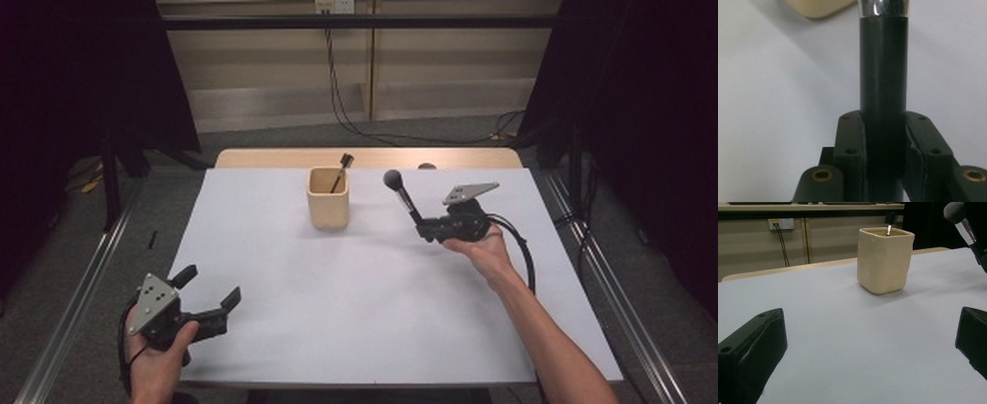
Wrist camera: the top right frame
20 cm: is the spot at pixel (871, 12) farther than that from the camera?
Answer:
no
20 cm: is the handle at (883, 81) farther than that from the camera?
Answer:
no
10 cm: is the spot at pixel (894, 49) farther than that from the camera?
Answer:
no
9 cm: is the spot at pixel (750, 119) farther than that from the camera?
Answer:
yes
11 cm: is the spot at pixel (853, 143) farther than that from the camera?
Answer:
no
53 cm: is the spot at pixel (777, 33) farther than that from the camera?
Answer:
no
